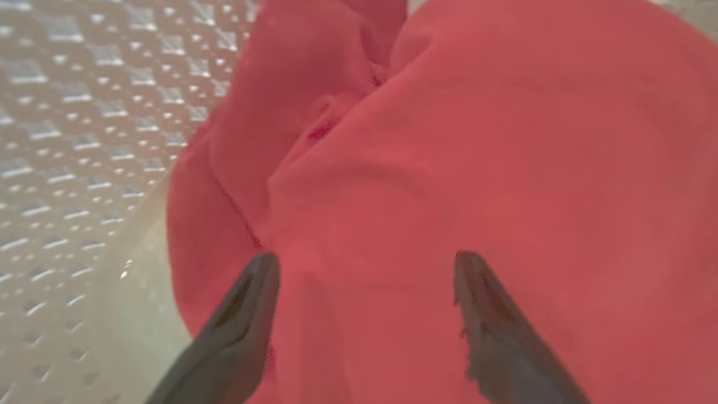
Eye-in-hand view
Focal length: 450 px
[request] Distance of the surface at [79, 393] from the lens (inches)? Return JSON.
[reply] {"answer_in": 6.3}
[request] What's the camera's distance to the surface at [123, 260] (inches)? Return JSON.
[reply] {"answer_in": 6.4}
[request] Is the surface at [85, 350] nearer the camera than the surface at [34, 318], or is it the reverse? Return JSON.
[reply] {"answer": "surface at [34, 318]"}
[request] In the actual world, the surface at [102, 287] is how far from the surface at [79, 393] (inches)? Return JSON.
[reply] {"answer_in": 1.5}
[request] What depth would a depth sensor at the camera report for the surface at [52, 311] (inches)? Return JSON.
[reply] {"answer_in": 5.8}
